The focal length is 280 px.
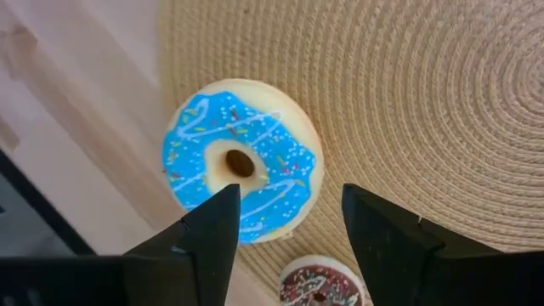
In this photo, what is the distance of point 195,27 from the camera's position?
5.69 inches

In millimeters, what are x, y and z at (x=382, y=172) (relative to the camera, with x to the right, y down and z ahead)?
(56, 10, 139)

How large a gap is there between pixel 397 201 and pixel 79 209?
22.1 centimetres

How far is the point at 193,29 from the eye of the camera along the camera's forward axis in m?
0.145

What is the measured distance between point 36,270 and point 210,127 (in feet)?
0.315

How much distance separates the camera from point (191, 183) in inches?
5.41

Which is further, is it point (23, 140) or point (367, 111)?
point (23, 140)

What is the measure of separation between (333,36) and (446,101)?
0.059 metres

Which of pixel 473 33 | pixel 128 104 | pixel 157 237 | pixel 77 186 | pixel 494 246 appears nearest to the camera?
pixel 157 237

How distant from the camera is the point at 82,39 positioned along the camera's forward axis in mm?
166

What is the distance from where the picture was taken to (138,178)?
0.184 m

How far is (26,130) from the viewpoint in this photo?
0.655ft

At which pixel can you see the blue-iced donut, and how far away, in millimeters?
[240, 161], 143 millimeters

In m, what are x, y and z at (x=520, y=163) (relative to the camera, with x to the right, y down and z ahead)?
(0.112, 0.005, 0.123)

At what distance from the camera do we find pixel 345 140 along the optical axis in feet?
0.459

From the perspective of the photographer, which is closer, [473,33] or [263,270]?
[473,33]

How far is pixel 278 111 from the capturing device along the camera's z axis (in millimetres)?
120

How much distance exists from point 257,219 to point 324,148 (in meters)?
0.050
